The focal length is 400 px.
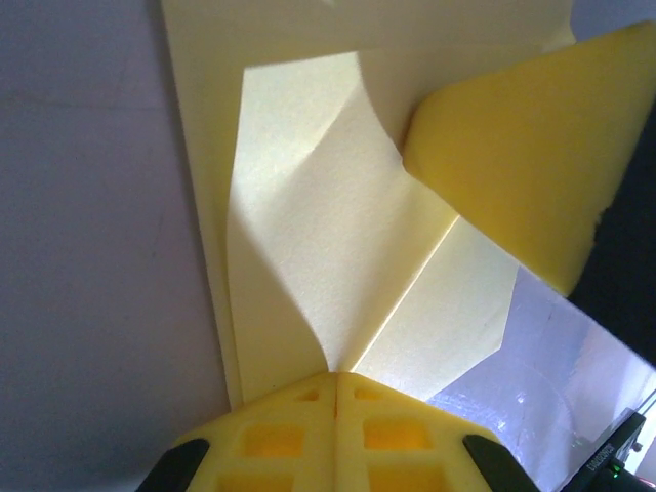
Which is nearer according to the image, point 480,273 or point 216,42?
point 216,42

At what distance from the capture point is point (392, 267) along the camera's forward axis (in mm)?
90

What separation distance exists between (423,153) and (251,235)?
0.115 ft

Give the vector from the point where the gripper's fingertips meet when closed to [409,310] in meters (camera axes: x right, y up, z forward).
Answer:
(0.018, 0.019, 0.006)

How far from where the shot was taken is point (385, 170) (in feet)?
0.256

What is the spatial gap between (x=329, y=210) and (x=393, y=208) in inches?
0.65

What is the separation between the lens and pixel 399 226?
0.086 m

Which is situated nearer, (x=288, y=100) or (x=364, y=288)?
(x=288, y=100)

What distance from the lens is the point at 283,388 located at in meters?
0.083

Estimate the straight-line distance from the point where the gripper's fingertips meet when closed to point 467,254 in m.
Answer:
0.050

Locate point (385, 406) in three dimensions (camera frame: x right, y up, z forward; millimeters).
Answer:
(10, -29, 74)

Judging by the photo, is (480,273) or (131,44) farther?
(480,273)

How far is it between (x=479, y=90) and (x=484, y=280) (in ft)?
0.216

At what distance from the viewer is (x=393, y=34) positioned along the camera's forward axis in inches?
2.66

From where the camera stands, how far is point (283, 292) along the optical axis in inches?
2.90

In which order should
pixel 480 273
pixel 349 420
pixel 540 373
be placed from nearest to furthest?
pixel 349 420, pixel 480 273, pixel 540 373

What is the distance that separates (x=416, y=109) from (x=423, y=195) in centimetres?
1.9

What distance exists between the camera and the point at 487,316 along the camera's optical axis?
126mm

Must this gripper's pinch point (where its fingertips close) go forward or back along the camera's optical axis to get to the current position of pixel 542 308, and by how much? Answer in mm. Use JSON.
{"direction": "forward", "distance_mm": 59}

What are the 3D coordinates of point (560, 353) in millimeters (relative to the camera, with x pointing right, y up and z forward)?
(107, -50, 184)

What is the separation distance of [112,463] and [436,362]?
8.5 cm

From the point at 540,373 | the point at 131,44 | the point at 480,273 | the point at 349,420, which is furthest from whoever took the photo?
the point at 540,373

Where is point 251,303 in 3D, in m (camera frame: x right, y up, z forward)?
(-0.013, -0.010, 0.070)

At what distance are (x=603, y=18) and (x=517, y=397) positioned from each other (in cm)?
14.1

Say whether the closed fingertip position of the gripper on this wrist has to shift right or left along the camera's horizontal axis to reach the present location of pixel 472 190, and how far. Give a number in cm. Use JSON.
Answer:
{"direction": "right", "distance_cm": 2.2}

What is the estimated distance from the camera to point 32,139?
0.145 feet

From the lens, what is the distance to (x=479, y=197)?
6.3cm
